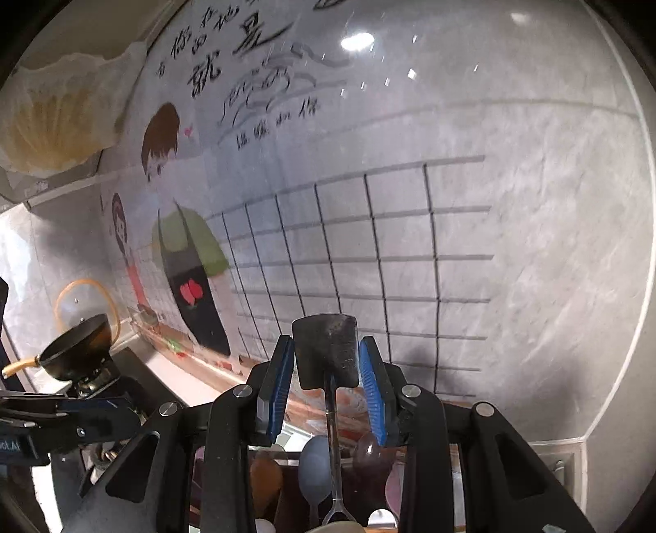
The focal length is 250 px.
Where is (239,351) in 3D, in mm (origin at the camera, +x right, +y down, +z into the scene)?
(-125, 105, 336)

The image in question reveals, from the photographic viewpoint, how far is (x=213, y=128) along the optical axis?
21.0 cm

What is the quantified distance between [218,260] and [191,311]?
0.164 m

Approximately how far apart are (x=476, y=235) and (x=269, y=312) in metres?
0.208

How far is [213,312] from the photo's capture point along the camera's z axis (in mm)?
333

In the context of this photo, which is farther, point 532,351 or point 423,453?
point 532,351

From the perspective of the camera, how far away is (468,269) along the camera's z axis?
143 millimetres

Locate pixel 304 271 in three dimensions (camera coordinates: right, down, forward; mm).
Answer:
(-19, -6, 214)

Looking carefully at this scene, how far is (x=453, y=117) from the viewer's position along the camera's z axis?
113 millimetres

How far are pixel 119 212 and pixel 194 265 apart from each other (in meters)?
0.430

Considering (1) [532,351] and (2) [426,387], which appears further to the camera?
(2) [426,387]

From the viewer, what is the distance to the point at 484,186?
0.394 feet

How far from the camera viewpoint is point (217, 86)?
0.186m

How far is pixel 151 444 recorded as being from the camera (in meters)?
0.048

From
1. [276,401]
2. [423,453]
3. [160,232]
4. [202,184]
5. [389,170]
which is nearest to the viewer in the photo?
[423,453]

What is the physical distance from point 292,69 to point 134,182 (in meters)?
0.419

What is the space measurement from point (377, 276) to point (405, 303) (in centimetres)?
2.8

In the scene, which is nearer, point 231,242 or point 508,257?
point 508,257

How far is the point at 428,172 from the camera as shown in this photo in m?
0.135

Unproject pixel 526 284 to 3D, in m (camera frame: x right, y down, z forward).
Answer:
(0.127, 0.004, 0.124)

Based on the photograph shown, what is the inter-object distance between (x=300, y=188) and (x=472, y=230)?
0.127m

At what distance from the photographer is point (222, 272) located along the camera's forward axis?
28.3 cm

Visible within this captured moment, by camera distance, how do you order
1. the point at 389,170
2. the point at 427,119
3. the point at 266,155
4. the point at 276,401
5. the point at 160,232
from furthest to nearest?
the point at 160,232, the point at 266,155, the point at 389,170, the point at 427,119, the point at 276,401
